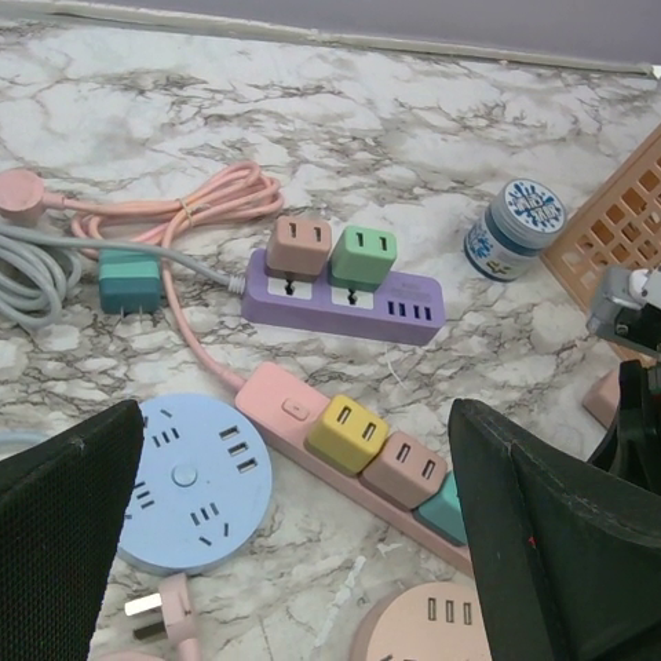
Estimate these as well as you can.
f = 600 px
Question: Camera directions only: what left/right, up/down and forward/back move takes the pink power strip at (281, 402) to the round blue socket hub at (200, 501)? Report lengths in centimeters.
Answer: 4.5 to the left / 5.4 down / 5.1 back

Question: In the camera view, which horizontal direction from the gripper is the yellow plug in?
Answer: right

